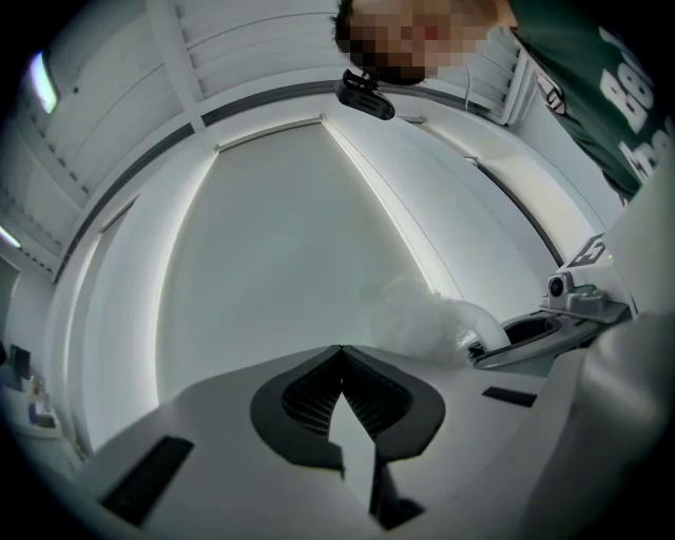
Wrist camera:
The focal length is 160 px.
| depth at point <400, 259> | 35.0 centimeters. |
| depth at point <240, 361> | 26.0 centimeters. |
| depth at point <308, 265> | 35.4 centimeters. |
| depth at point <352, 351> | 9.7 centimeters. |
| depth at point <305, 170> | 55.6 centimeters. |
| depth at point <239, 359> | 26.2 centimeters. |
